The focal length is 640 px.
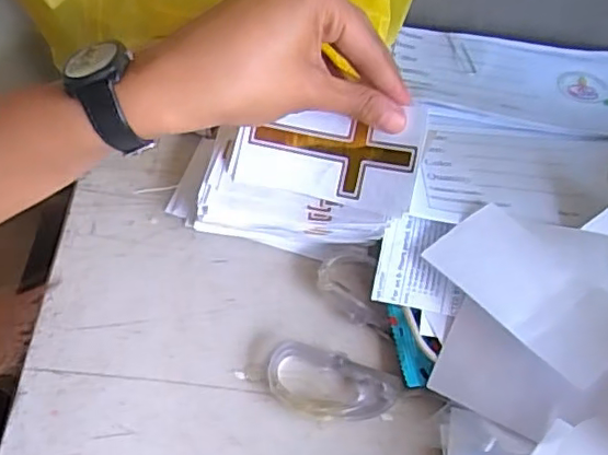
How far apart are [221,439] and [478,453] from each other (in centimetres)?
13.1

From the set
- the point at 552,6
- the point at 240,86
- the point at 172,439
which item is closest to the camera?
the point at 240,86

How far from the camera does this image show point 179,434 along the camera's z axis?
0.33 m

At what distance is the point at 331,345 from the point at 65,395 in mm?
143

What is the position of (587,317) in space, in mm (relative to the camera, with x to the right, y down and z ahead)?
(141, 45, 315)

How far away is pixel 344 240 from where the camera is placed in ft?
1.19

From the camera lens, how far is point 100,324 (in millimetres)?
351

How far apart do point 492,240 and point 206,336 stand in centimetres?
16.6

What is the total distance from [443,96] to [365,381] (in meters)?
0.20

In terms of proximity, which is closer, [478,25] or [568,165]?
[568,165]

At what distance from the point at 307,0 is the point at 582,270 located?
19.9cm

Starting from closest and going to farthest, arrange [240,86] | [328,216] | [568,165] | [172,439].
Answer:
[240,86] < [172,439] < [328,216] < [568,165]

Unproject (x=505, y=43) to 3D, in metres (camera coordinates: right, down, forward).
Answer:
(0.148, -0.135, 0.466)

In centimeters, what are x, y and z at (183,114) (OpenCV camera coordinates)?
(-5.5, -5.2, 29.2)

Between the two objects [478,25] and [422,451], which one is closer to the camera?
[422,451]

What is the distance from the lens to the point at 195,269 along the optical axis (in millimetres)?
370

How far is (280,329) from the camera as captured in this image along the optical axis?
0.35 meters

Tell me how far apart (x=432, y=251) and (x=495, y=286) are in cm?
3.8

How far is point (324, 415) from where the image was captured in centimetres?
32.4

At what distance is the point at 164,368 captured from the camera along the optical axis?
341 mm

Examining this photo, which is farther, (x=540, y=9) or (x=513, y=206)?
(x=540, y=9)

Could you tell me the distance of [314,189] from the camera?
1.194 ft

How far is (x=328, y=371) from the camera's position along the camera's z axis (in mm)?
342
